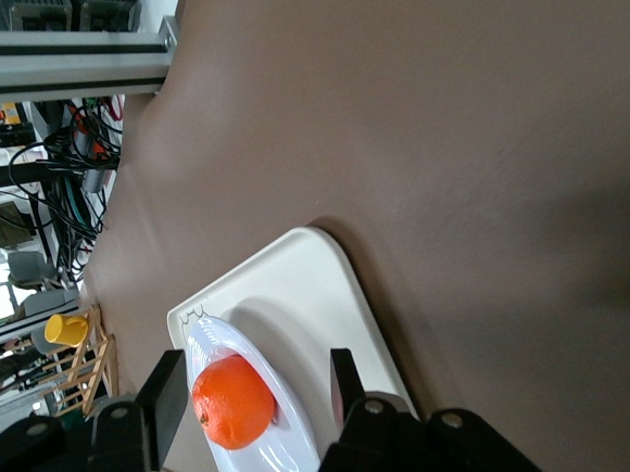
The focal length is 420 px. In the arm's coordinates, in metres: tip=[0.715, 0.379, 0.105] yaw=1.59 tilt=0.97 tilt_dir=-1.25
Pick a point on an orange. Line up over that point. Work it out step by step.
Orange: at (232, 398)
Going straight down, the gripper lands at: (422, 283)
Error right in the picture ≈ -0.128 m
Error up in the picture ≈ -0.151 m
Picture right, in the arm's axes = (cos(yaw), sin(yaw)) = (cos(1.59), sin(1.59)) = (-0.019, 1.000)
Picture up, in the arm's axes = (-sin(yaw), cos(yaw)) = (-1.000, -0.019)
Move = error right × picture right + error up × picture up = -0.128 × (-0.019, 1.000) + (-0.151) × (-1.000, -0.019) = (0.153, -0.125) m
Target = tip + move = (0.715, 0.379) + (0.153, -0.125) = (0.868, 0.254) m
Length of the move = √(0.153² + (-0.125)²) = 0.198 m
Lined up to begin with (within 0.02 m)? 0.198 ≥ 0.02, so no
